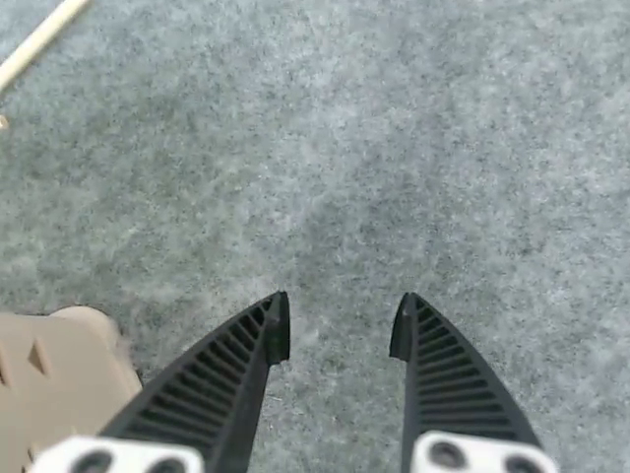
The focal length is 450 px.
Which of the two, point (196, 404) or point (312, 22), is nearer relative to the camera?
point (196, 404)

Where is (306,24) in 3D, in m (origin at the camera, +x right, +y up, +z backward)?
(-0.002, 0.092, -0.198)

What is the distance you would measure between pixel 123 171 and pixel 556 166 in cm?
17.7

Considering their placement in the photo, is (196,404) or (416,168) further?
(416,168)

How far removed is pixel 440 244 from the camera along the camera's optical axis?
176 millimetres

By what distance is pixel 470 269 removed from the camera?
0.569ft

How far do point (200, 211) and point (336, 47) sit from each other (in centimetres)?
9.2

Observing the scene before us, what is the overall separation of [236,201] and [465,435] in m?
0.128

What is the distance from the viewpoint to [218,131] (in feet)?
0.620

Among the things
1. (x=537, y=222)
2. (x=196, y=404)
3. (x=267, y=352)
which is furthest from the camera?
(x=537, y=222)

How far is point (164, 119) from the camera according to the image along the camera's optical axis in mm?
191

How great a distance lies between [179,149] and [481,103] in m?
0.128

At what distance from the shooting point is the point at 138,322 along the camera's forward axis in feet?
0.572

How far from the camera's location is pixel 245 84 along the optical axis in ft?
0.633

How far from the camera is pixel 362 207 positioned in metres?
0.180

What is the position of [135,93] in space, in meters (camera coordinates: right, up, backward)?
(-0.076, 0.060, -0.194)

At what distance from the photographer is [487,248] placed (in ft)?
0.573

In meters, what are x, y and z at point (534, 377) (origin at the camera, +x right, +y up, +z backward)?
(0.082, -0.053, -0.165)

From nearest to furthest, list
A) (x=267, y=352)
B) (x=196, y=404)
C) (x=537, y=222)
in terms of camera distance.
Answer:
(x=196, y=404), (x=267, y=352), (x=537, y=222)

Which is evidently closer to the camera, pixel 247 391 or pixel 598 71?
pixel 247 391

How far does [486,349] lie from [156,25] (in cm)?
19.5

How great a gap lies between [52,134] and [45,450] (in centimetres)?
13.4

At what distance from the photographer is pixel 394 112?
0.187m
